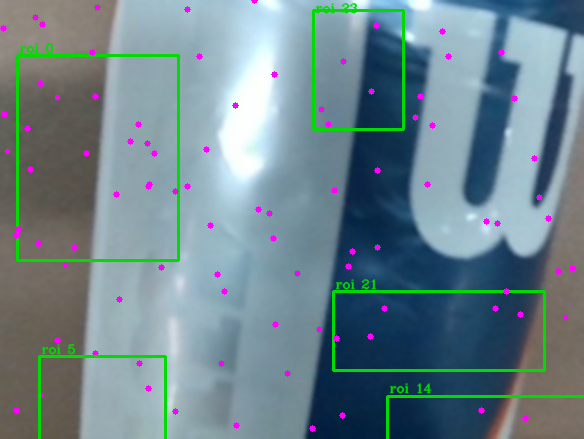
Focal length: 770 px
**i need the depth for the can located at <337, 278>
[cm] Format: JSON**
{"value_cm": 10.1}

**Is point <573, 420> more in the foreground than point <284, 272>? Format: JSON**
{"value": false}

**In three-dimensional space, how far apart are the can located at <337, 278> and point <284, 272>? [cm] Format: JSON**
{"value_cm": 0.7}

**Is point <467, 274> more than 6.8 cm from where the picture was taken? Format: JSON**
{"value": true}

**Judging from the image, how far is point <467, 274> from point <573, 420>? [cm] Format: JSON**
{"value_cm": 8.7}

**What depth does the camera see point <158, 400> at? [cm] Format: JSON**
{"value_cm": 10.9}

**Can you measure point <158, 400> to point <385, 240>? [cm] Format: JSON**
{"value_cm": 3.9}

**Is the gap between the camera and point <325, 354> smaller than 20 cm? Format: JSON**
{"value": true}

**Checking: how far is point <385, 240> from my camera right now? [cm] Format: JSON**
{"value_cm": 10.0}

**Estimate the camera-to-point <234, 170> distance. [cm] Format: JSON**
{"value_cm": 10.1}

